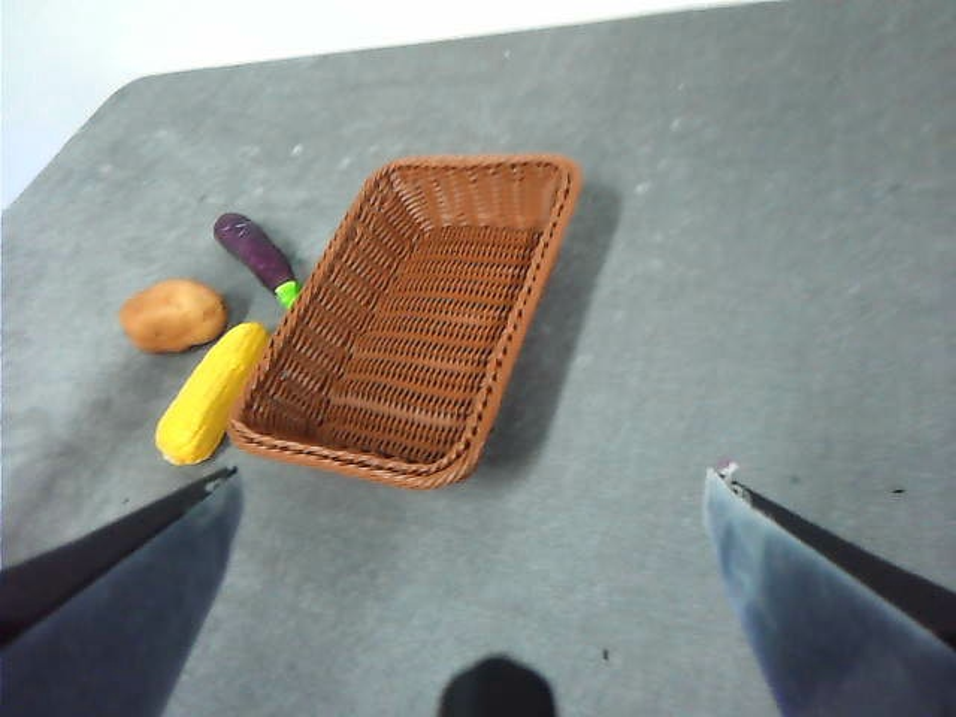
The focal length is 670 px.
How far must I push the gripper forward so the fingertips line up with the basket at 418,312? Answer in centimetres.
~42 cm
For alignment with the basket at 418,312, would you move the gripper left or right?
left
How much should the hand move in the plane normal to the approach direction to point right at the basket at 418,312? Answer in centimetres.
6 cm to the left, then 9 cm down
